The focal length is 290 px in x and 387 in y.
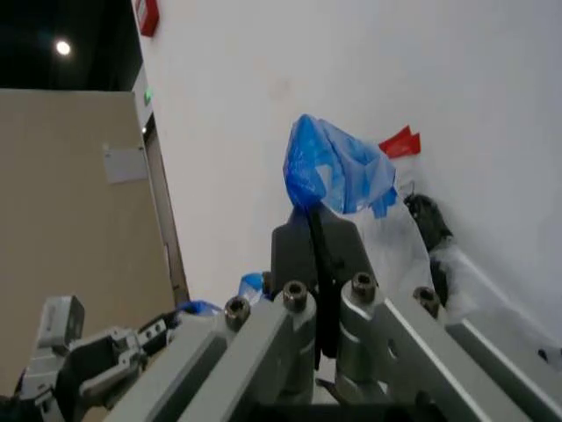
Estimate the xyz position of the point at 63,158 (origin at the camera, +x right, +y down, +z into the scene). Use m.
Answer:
(-1.363, -0.248, 1.794)

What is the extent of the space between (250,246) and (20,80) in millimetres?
4335

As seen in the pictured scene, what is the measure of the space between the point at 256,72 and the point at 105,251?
5.540 feet

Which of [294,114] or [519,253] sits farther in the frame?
[294,114]

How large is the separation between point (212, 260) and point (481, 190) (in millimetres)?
650

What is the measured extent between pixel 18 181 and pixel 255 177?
1783mm

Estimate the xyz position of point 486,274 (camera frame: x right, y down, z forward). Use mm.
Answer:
(250, 57, 333)

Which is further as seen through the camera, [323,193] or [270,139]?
[270,139]

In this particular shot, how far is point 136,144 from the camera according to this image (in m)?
2.072

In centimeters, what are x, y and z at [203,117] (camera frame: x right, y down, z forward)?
(-20.1, -19.0, 77.0)

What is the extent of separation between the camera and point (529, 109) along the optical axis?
0.308 meters

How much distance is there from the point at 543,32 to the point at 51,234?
2.171 metres

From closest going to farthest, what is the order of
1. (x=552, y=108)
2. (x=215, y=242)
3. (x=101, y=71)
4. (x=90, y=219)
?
(x=552, y=108) → (x=215, y=242) → (x=90, y=219) → (x=101, y=71)

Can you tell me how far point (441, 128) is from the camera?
0.373 m

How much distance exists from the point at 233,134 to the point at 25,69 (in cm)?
417.6

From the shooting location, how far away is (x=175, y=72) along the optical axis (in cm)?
85.9

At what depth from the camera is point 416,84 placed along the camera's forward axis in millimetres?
390

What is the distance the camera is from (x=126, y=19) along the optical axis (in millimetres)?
3299

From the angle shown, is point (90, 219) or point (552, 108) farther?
point (90, 219)

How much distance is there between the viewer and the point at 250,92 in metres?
0.631

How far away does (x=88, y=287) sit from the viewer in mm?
1757

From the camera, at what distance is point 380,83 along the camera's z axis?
426mm

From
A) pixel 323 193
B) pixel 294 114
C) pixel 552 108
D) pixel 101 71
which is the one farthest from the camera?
pixel 101 71
